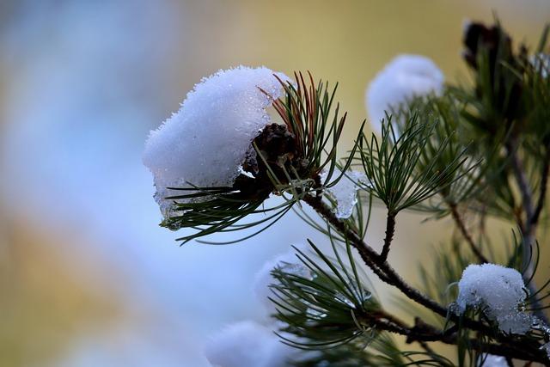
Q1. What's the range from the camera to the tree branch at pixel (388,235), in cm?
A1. 54.4 centimeters

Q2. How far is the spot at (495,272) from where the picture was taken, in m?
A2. 0.548 meters

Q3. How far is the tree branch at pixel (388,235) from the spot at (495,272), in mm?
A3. 68 millimeters

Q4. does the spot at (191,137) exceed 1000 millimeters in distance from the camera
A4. nope

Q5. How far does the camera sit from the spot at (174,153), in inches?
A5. 20.6 inches

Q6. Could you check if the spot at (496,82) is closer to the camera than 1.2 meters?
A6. yep

